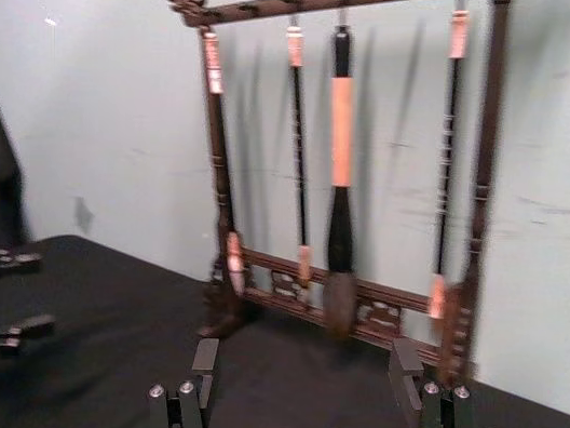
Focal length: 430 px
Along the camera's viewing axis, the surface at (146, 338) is 0.489 m out.
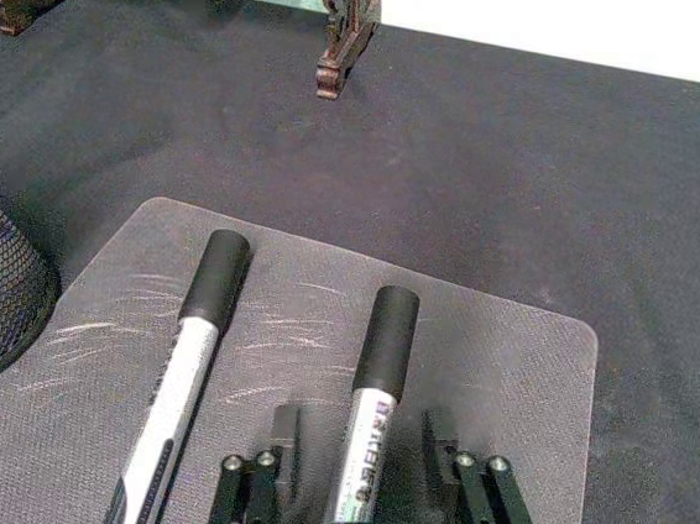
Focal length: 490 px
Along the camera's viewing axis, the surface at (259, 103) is 0.305 m out.
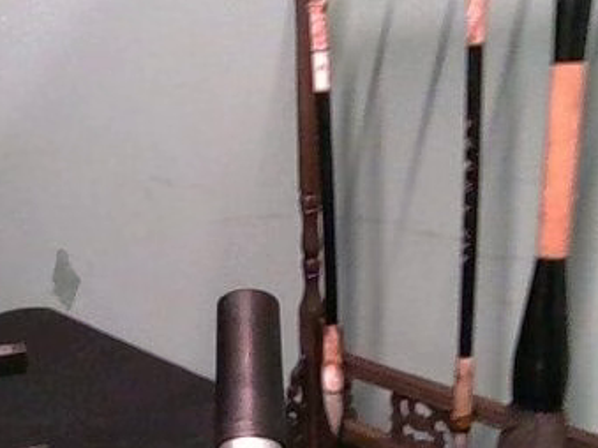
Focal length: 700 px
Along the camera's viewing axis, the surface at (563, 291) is 0.314 m out.
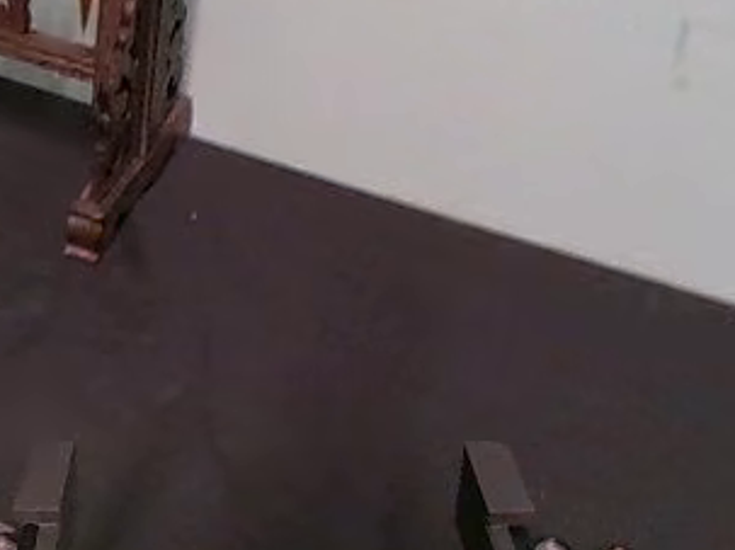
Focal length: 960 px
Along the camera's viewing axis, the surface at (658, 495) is 0.328 m out.
